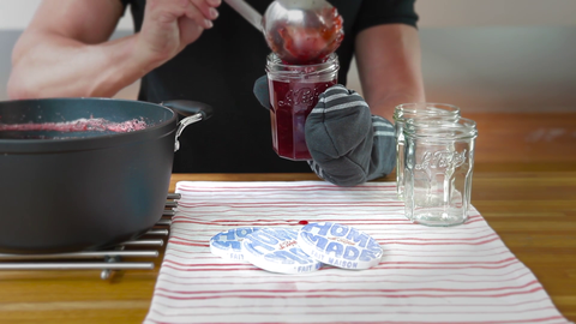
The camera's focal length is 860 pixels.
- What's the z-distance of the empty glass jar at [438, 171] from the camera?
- 98.4cm
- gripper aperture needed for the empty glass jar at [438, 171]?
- 7.7cm
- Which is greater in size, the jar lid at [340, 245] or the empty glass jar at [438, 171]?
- the empty glass jar
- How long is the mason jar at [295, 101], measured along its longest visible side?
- 10.6cm
